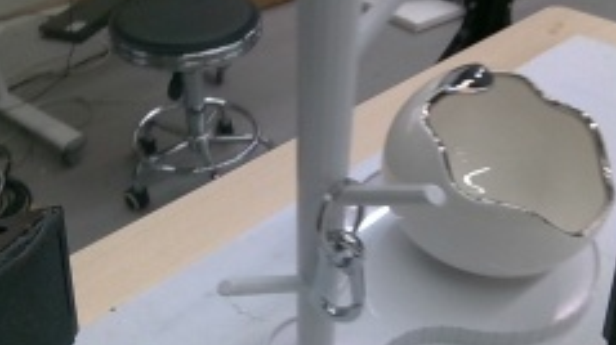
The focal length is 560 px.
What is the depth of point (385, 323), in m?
0.321
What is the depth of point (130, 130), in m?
1.627
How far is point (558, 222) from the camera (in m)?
0.347
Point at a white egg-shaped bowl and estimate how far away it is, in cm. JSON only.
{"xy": [490, 142], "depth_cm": 37.1}
